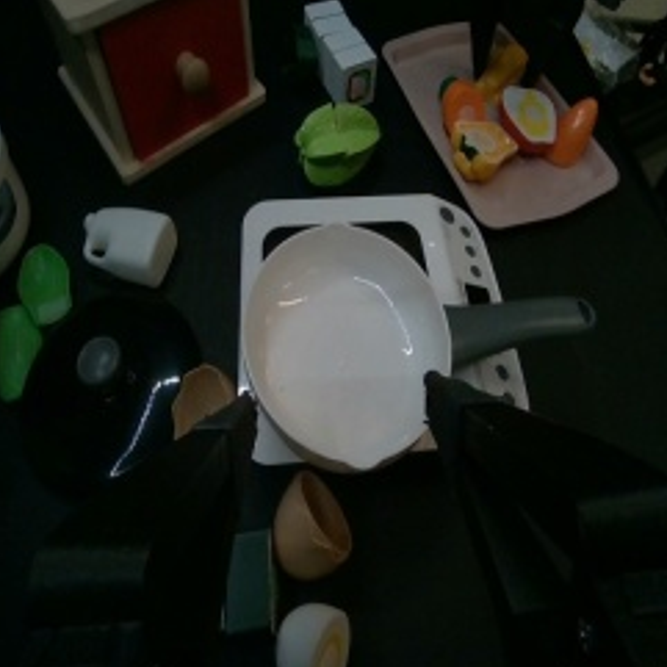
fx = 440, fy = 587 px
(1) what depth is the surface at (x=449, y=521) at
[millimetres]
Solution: 261 mm
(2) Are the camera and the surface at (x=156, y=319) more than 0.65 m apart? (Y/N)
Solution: N
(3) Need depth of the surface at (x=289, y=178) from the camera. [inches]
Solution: 14.5 in
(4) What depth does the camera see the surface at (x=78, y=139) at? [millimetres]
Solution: 379 mm
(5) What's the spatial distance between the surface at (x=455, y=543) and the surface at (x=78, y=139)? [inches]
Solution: 15.4 in
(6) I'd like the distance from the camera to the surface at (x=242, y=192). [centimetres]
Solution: 36.0 cm
